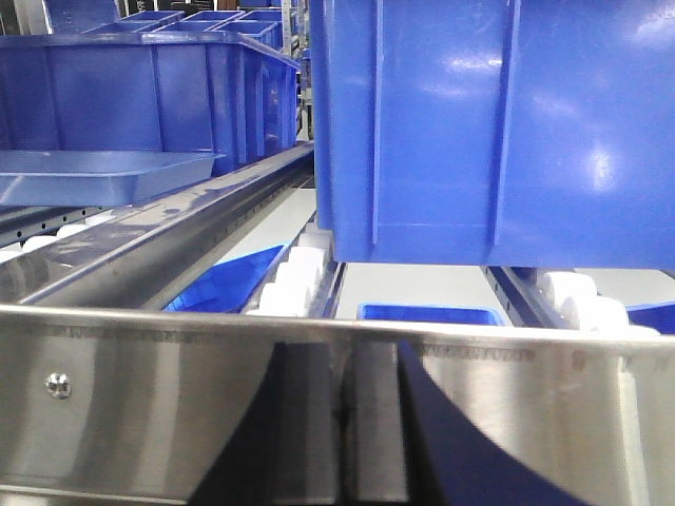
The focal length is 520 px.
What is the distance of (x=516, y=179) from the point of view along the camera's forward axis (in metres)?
0.29

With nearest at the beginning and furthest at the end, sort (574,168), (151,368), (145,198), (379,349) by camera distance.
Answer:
(379,349) → (151,368) → (574,168) → (145,198)

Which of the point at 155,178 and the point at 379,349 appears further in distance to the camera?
the point at 155,178

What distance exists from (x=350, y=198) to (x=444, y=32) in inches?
3.99

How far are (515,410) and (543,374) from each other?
0.053 feet

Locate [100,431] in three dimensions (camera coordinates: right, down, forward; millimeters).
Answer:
(-82, 68, 181)

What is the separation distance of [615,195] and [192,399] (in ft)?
0.80

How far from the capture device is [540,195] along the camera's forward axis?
29.0 cm

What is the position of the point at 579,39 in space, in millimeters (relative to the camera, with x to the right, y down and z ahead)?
(123, -100, 266)

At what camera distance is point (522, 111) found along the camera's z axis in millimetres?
274

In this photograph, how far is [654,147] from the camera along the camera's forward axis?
0.28 metres

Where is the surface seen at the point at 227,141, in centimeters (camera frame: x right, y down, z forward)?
(-13.6, -11.7, 64.6)

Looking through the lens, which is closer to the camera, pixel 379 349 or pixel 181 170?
pixel 379 349

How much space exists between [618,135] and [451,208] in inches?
3.70

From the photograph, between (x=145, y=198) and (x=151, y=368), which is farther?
(x=145, y=198)

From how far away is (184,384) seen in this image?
180mm

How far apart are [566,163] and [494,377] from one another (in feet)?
0.49

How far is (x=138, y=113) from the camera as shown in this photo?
2.110 feet

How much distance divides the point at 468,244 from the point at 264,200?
373mm

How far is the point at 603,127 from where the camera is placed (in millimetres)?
276

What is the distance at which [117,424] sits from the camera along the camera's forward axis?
0.594ft

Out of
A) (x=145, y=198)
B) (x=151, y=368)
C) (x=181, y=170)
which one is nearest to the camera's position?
(x=151, y=368)

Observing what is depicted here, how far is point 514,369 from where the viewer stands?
180 mm
